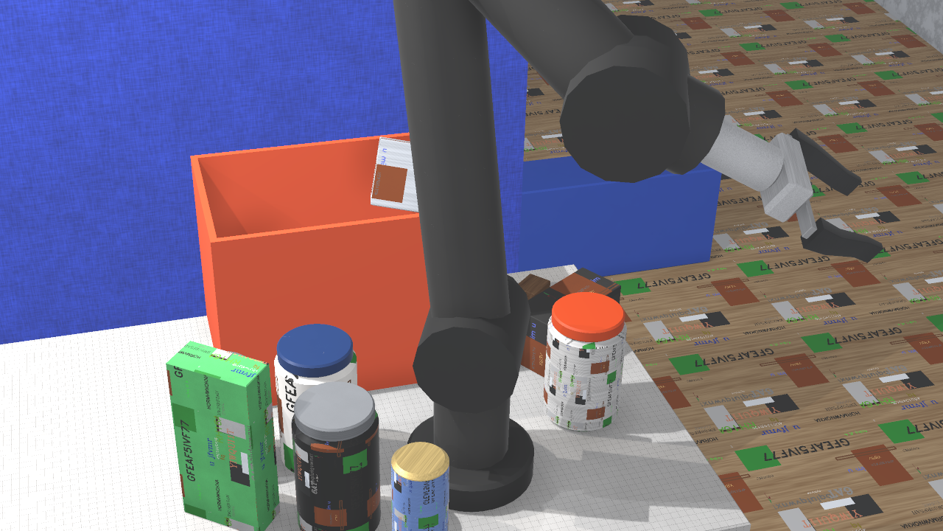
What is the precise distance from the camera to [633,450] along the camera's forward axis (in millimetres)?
1405

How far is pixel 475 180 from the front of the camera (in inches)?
45.36

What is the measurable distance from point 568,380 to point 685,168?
15.25 inches

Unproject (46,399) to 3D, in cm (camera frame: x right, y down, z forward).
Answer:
(-47.6, 15.0, 145.8)

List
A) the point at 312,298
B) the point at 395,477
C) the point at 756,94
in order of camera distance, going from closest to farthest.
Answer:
the point at 395,477, the point at 312,298, the point at 756,94

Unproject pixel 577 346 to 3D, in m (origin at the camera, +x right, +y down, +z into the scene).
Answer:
(0.111, 0.085, 1.366)

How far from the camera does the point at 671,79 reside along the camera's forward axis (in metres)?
1.00

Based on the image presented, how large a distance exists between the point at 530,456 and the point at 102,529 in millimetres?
434

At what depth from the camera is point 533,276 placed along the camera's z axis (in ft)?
5.42

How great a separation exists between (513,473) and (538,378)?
0.21 m

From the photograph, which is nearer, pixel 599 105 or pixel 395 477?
pixel 599 105

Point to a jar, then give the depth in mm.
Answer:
(337, 459), 1205 mm

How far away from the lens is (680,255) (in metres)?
3.36

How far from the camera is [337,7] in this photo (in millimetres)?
1716

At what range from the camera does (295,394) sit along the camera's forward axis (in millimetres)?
1293

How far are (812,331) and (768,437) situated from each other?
44.6 cm

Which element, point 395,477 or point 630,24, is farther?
point 395,477

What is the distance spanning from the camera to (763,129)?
4092mm
